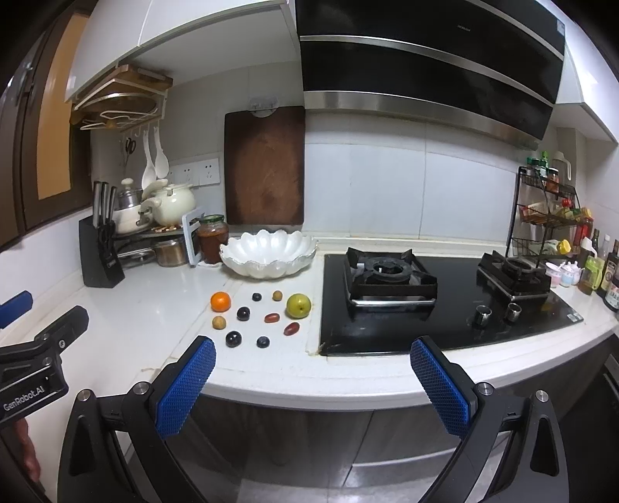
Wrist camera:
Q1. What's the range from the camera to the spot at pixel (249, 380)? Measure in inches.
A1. 12.5 inches from the camera.

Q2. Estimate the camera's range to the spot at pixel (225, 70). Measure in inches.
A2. Around 22.8 inches.

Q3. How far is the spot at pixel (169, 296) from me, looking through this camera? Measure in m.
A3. I'd estimate 0.529 metres.

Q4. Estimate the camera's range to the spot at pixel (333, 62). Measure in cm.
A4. Roughly 45.4 centimetres from the viewpoint.

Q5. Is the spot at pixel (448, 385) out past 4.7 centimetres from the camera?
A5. yes

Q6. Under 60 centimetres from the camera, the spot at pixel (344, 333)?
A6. yes

